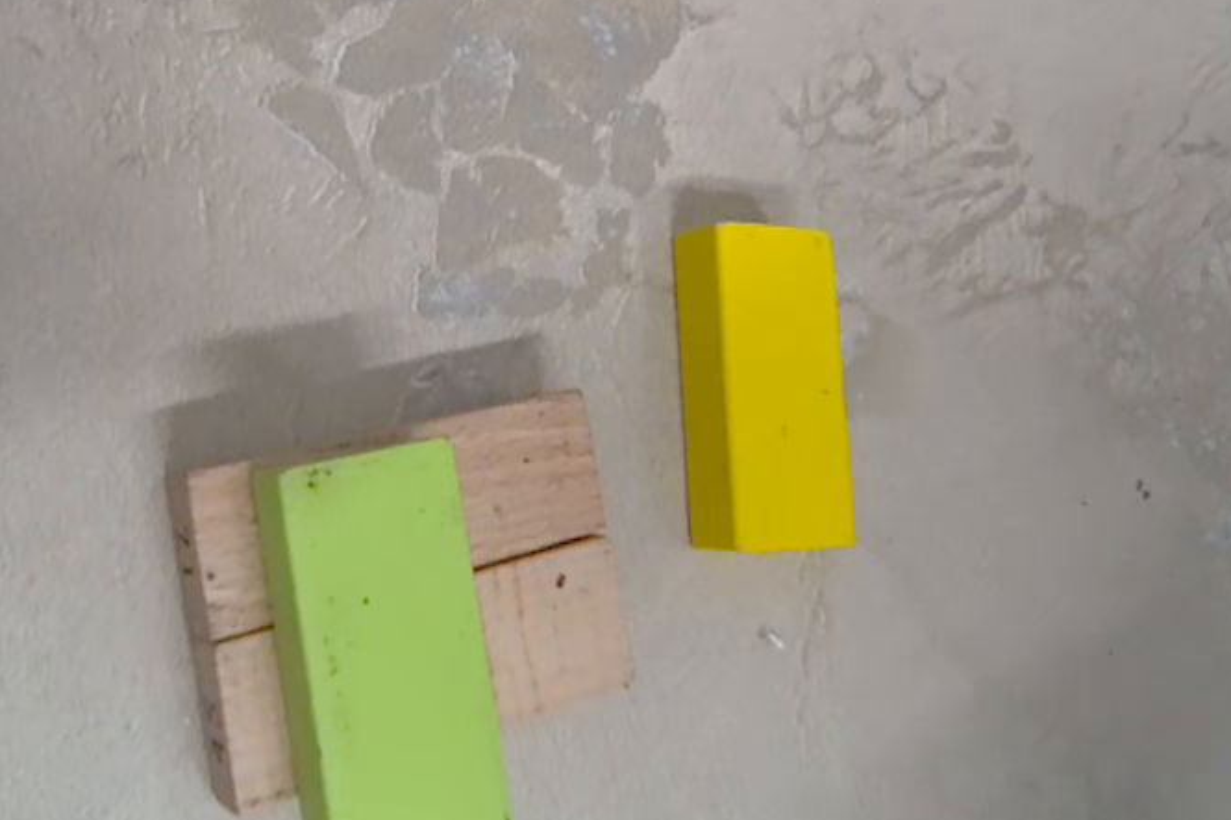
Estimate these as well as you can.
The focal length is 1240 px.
(1) How wide is the yellow block at (752, 273), for grasping purposes? Tell me briefly.
Solution: In reality, the yellow block at (752, 273) is 3 centimetres wide.
